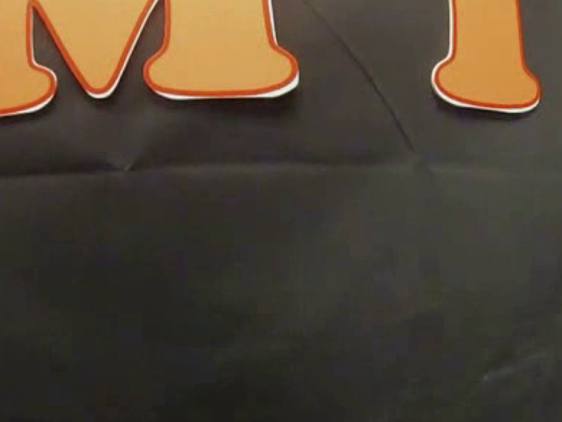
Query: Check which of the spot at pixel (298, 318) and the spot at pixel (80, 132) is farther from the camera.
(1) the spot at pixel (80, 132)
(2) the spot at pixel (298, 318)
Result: 2
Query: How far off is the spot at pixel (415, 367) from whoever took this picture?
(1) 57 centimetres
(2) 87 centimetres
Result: 1
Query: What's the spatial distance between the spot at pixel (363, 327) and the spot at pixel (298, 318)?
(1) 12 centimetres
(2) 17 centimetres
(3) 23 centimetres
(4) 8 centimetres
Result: 4
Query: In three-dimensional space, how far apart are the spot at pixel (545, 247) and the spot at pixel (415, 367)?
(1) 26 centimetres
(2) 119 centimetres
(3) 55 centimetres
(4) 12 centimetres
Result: 1
